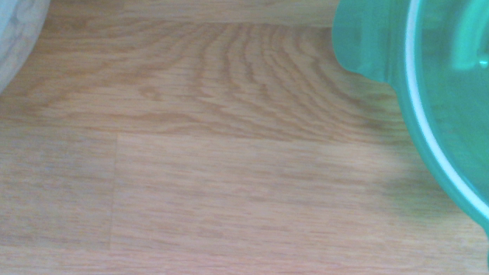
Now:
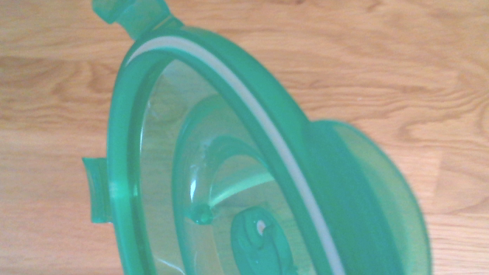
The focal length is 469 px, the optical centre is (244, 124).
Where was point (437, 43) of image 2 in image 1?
out of view
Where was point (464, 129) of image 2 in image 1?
out of view
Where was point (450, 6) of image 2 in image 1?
out of view
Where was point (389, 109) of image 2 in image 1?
out of view
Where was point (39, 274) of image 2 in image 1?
out of view
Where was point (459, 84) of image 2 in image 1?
out of view
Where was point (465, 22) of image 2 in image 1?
out of view
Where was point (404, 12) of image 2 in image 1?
out of view
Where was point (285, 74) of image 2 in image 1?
out of view
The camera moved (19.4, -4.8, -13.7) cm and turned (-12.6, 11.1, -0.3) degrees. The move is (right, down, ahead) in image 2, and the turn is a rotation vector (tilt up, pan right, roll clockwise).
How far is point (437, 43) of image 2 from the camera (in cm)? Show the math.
Match in image 1: out of view, so can't triangulate
Depth by eye ≈ 38.8 cm
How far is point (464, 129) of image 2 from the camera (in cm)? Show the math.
Match in image 1: out of view, so can't triangulate
Depth by eye ≈ 40.6 cm
